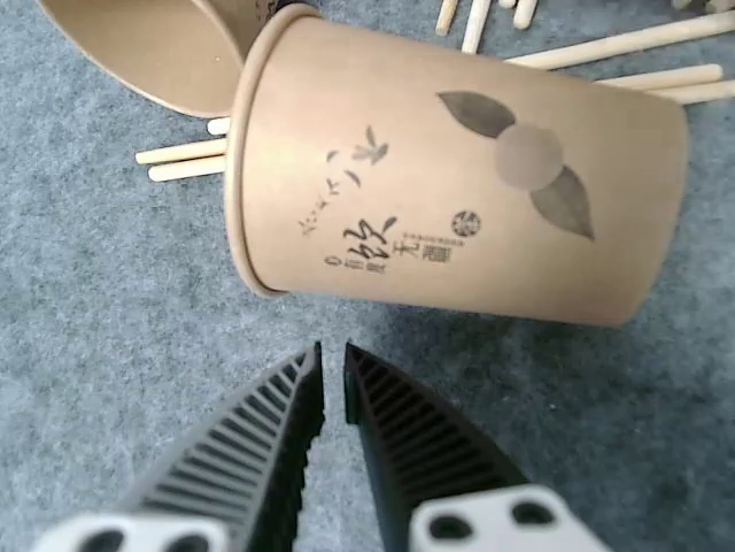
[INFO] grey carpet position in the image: (93, 346)
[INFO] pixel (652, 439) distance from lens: 13 centimeters
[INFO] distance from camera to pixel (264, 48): 10 centimeters
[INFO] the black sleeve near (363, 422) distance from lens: No black sleeve in view
